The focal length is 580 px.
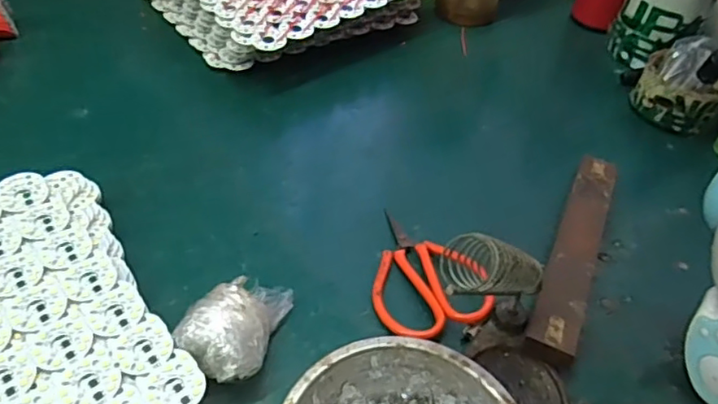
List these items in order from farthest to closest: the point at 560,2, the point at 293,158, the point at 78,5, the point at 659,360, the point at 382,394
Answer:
the point at 560,2, the point at 78,5, the point at 293,158, the point at 659,360, the point at 382,394

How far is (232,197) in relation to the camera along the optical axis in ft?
1.464

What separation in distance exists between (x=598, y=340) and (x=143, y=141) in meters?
0.374

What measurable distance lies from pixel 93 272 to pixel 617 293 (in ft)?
1.134

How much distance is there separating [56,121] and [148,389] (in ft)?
0.954

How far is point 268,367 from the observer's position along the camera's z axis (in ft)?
1.154

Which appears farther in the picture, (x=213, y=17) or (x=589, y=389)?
(x=213, y=17)

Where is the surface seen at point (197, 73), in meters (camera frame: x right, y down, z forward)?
(-0.153, -0.122, 0.550)

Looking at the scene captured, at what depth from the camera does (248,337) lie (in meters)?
0.324

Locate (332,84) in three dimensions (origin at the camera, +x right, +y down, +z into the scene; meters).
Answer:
(-0.026, -0.116, 0.572)

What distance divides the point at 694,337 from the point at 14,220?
0.424 m

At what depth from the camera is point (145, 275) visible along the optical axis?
0.389 metres

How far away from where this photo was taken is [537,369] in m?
0.357

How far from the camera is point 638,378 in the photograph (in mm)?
364

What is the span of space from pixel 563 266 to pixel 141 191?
0.310 metres

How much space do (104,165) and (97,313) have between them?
0.160 m

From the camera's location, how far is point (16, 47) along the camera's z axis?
553mm

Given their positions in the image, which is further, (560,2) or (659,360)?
(560,2)

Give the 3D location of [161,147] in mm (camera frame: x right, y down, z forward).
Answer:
(-161, -44, 474)

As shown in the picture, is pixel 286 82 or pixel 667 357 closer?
pixel 667 357

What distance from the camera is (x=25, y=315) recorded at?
32.3 cm

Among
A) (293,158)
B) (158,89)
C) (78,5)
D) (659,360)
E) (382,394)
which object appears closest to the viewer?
(382,394)

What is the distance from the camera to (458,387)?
1.055 ft
